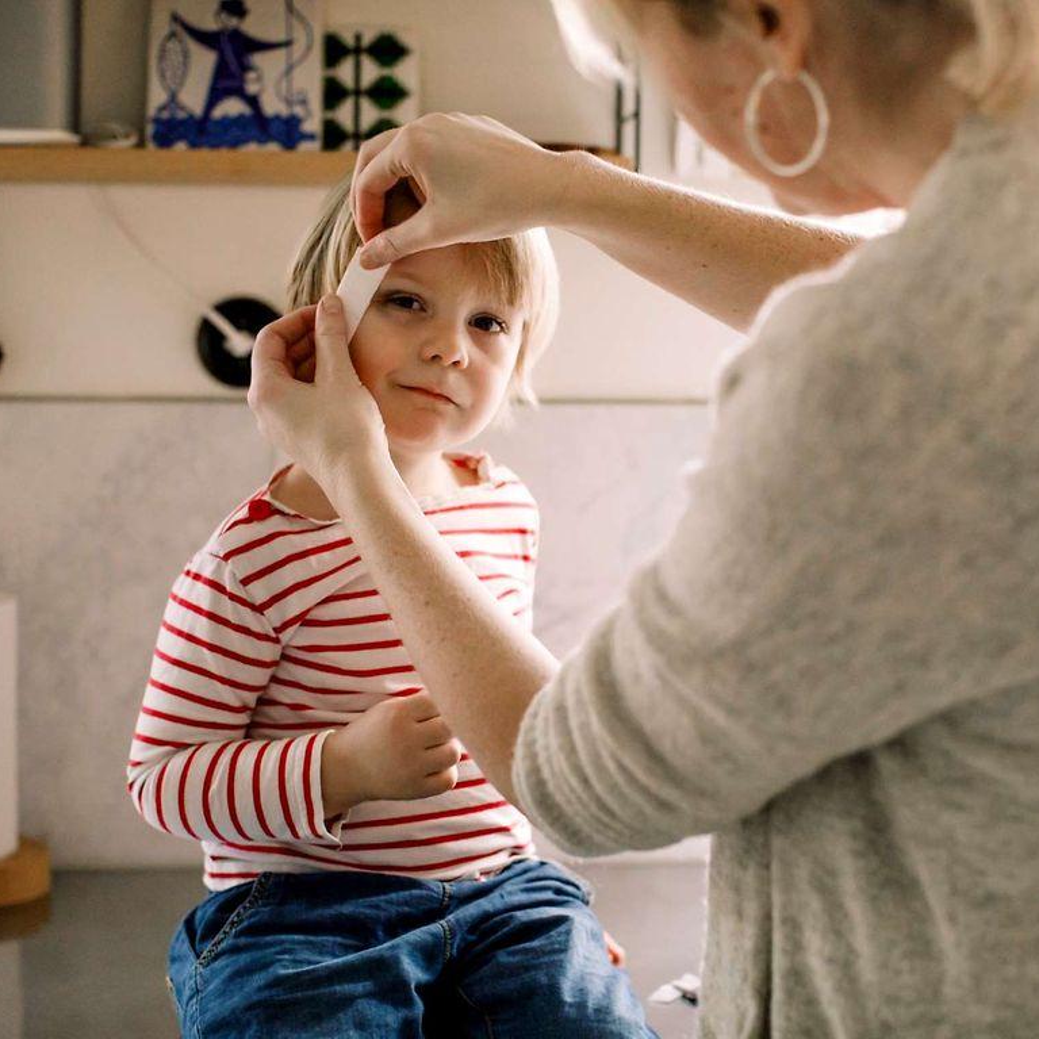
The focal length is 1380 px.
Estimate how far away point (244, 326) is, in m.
1.531
